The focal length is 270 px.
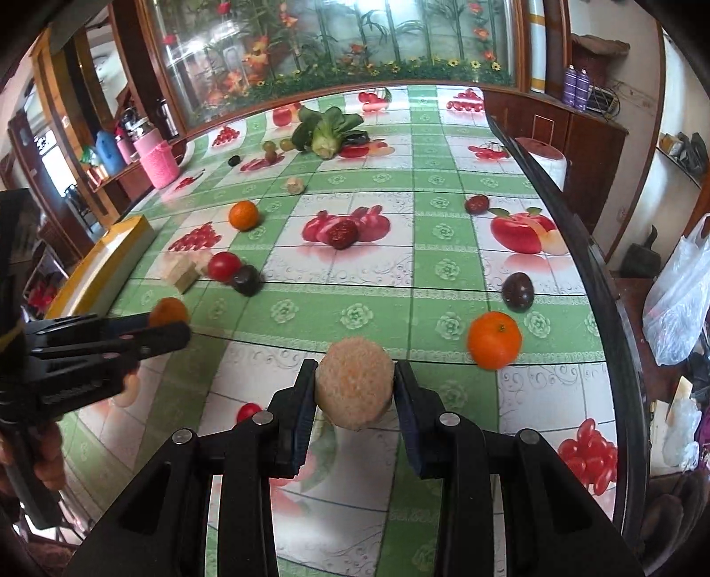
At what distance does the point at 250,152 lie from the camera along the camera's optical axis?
1.599 feet

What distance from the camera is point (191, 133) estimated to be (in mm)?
1136

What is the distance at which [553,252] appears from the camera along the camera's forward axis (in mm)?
201

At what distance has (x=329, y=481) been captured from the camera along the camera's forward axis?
128mm

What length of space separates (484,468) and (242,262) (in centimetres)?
26.1

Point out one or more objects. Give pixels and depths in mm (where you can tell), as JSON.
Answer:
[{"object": "yellow-rimmed tray", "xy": [111, 262]}, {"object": "bench", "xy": [400, 275], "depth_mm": 213}, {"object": "pale rough ball", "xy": [355, 389], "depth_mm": 103}]

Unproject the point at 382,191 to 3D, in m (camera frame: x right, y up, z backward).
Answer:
(0.034, 0.121, -0.296)

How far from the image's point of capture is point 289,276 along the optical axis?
0.763 feet

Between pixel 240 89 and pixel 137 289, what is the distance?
1314 mm

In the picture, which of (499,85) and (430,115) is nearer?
(430,115)

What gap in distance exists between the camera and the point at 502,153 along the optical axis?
0.328 meters

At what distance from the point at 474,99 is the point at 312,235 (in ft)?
1.506

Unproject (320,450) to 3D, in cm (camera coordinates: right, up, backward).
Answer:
(-1.9, -9.0, -14.0)

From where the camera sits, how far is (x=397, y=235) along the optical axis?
0.802ft

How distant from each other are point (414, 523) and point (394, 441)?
0.052 metres

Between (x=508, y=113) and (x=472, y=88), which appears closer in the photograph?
(x=472, y=88)

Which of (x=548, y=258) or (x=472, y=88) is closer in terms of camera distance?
(x=548, y=258)

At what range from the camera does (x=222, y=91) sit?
1.006 meters
